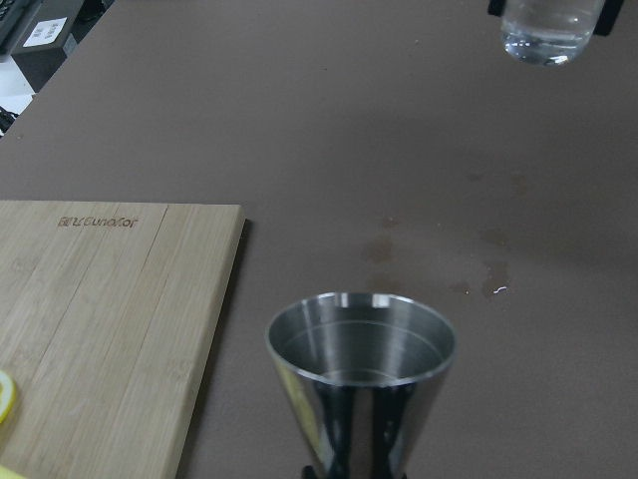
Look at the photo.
Operator: What's farther from the viewpoint: the surface at x=199, y=186 or the surface at x=493, y=305?
Robot: surface at x=199, y=186
Operator: How far is the surface at x=548, y=299 from me, looking through this camera (mm)?
Robot: 323
Operator: How far from the camera would you say the surface at x=594, y=329 is (mm)?
Robot: 306
Operator: Quick one: depth of the surface at x=227, y=232 (mm)?
Robot: 367
Operator: From the surface at x=548, y=299, how far is the surface at x=199, y=186 (mm)?
Robot: 304
Operator: How far is the surface at x=152, y=58 from me, looking through this camera (mm)?
Robot: 579
